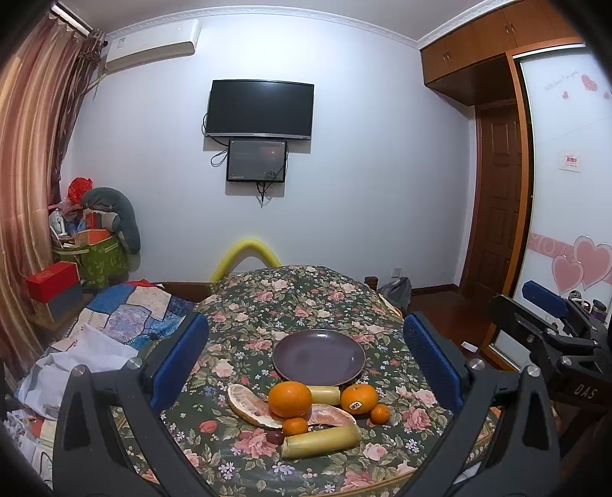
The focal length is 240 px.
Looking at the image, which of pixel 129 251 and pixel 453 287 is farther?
pixel 453 287

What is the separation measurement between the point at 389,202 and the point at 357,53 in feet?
4.35

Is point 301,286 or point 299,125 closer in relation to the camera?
point 301,286

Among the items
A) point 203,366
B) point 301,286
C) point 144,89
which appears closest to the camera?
point 203,366

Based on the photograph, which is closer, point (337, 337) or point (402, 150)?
point (337, 337)

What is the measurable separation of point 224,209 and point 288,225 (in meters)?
0.47

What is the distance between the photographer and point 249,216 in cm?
161.7

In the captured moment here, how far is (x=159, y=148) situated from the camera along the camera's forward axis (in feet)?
4.41

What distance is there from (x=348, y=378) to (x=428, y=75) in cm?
235.2

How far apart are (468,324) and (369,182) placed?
1478mm

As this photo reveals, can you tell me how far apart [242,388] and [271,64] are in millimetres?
1902

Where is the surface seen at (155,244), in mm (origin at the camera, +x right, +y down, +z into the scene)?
(-1129, -19, 1501)

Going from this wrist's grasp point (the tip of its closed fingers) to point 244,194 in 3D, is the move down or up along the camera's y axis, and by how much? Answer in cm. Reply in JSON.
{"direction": "up", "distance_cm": 39.9}

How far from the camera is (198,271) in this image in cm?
162.7

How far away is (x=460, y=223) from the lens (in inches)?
80.68

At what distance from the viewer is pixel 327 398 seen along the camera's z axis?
333 mm

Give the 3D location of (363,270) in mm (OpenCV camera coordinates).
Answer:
(471, 200, 1931)

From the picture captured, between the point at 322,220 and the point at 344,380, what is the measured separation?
1.43 meters

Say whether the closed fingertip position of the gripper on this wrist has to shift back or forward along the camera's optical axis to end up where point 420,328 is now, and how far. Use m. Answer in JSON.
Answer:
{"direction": "back", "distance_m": 0.032}

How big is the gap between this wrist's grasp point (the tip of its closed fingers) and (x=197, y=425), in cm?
31.4

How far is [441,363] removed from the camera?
7.5cm

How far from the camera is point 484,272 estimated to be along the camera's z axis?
179.3 centimetres

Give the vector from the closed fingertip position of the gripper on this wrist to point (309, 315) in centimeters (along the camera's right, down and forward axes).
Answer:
(0.7, 17.4, 56.8)

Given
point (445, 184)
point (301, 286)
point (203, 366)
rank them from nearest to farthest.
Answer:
point (203, 366)
point (301, 286)
point (445, 184)

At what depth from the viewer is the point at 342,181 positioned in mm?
1693

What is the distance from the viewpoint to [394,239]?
6.297 feet

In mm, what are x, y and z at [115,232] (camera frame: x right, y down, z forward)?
(-1372, -103, 1275)
